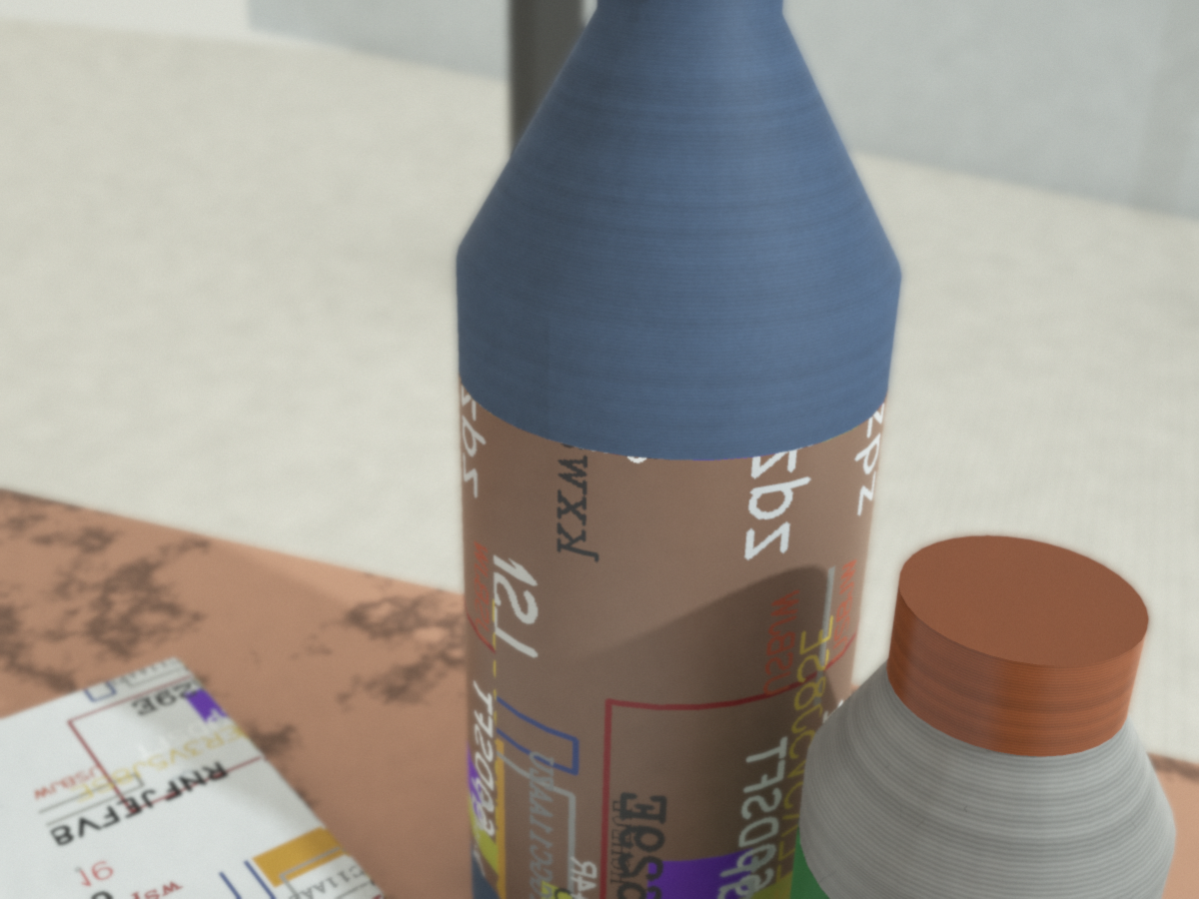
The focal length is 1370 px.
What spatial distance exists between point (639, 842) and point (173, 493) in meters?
1.820

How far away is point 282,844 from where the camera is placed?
0.245 metres

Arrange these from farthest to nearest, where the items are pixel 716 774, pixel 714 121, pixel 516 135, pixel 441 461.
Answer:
1. pixel 516 135
2. pixel 441 461
3. pixel 716 774
4. pixel 714 121

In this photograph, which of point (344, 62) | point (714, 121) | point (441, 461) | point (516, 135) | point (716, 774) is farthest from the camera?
point (344, 62)

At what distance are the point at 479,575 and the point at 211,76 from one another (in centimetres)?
464.4

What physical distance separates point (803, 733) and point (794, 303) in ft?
0.239

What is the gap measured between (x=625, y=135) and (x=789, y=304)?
0.031 meters

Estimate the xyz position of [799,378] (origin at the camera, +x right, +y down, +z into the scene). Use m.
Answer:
(0.027, -0.010, 0.183)

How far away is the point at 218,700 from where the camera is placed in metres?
0.309

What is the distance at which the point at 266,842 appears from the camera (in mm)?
246

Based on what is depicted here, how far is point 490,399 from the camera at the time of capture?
0.641ft

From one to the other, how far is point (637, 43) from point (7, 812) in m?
0.180

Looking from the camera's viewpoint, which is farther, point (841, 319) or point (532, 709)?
point (532, 709)

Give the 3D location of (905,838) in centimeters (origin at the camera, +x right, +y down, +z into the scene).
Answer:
(3.7, 4.7, 16.7)

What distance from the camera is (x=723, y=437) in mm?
183

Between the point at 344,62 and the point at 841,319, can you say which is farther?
the point at 344,62

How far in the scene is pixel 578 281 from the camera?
180 mm

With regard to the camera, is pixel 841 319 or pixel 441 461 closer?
pixel 841 319

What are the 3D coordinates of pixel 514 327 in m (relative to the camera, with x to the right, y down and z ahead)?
(-0.012, -0.017, 0.186)

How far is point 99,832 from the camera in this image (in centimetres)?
24.7

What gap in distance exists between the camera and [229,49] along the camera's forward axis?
4.938 meters

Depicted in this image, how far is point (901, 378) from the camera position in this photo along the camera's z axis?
2359 millimetres
